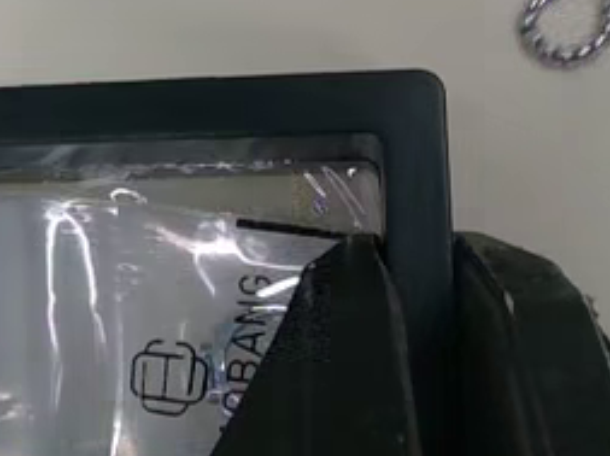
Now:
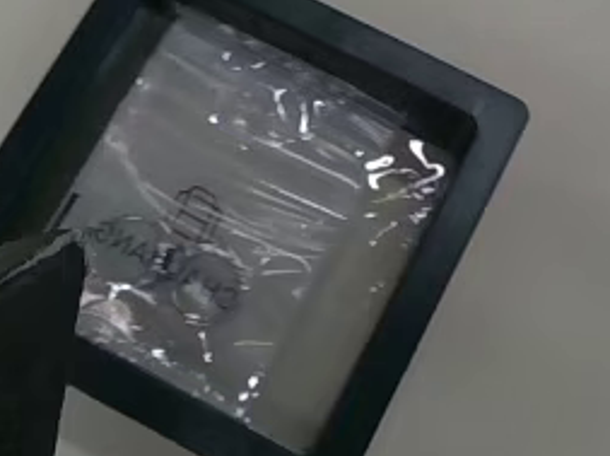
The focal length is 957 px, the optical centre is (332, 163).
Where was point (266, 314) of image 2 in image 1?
out of view
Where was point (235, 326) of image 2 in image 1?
out of view
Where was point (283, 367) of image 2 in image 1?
out of view
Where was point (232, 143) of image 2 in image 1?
out of view
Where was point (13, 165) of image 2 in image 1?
out of view
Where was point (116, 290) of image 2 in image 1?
out of view
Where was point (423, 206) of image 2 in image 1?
out of view
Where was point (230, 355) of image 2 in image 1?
out of view
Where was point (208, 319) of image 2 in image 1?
out of view
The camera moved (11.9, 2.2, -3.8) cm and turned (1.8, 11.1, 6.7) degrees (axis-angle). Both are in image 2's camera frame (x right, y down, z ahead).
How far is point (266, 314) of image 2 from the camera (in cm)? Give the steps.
Match in image 1: out of view, so can't triangulate
Depth ≈ 15.1 cm
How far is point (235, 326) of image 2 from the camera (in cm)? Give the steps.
Match in image 1: out of view, so can't triangulate
Depth ≈ 14.9 cm
